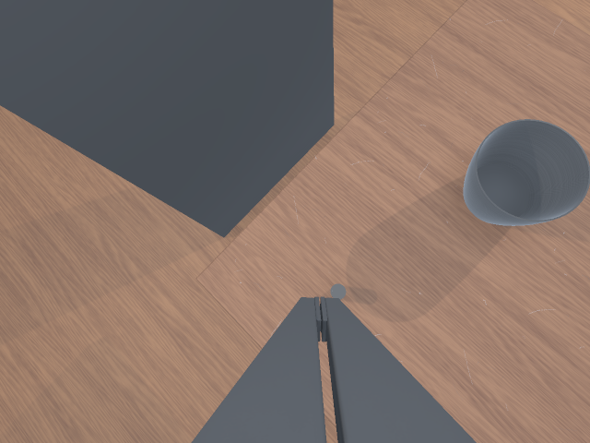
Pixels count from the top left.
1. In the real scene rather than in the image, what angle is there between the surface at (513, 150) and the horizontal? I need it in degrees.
77°
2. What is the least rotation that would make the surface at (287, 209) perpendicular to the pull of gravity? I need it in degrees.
0°
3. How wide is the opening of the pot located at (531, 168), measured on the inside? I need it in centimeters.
10.4cm
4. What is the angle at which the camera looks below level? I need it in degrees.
76°
